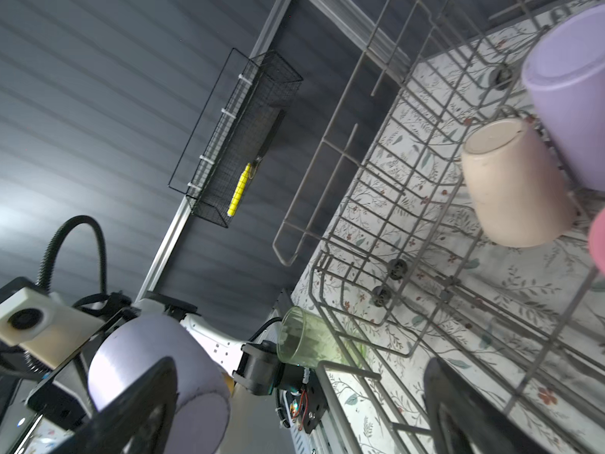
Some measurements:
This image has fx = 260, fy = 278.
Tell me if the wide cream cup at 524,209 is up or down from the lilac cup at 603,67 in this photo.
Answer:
down
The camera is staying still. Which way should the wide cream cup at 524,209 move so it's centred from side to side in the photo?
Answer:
left
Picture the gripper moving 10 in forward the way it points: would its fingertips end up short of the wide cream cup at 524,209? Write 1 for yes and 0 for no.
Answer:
0
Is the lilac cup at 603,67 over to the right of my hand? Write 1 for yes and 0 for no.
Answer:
1
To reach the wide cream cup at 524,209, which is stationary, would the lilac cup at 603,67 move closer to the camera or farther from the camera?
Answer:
farther
